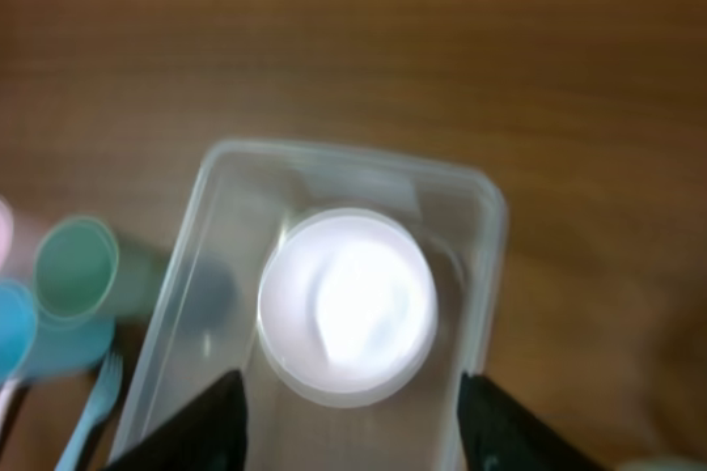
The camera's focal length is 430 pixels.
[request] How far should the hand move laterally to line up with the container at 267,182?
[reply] left: 6.8 cm
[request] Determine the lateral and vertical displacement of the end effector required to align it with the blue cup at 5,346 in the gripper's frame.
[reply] left: 28.1 cm; down: 14.5 cm
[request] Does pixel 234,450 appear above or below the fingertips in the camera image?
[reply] below
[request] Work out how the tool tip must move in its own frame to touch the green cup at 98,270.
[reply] left: 21.3 cm; down: 9.5 cm; forward: 22.0 cm
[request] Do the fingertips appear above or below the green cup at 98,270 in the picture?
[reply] below
